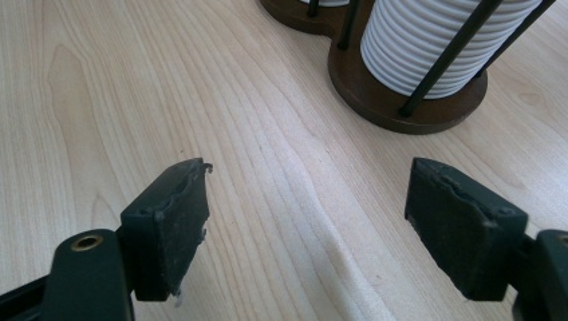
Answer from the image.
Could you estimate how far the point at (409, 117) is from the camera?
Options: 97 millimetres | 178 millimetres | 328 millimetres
178 millimetres
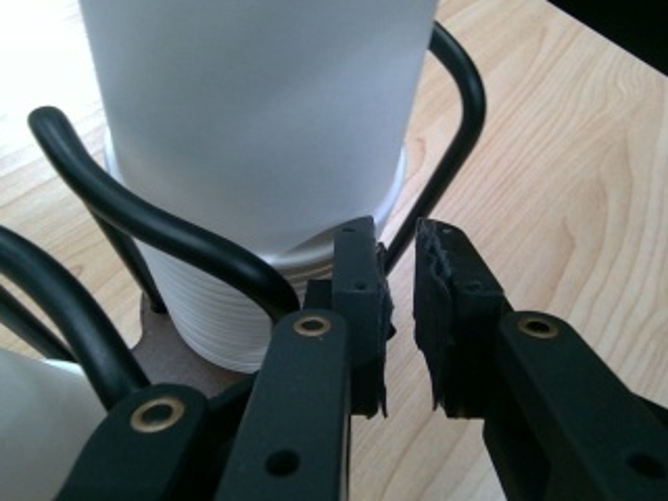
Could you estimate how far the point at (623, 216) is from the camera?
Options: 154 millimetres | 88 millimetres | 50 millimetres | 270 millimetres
270 millimetres
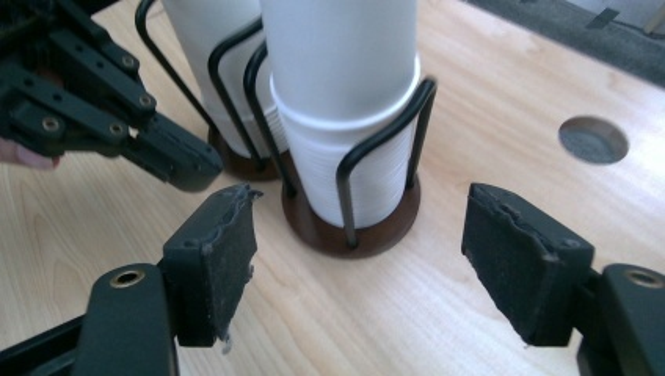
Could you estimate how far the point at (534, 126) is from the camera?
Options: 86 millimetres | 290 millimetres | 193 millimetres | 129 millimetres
290 millimetres
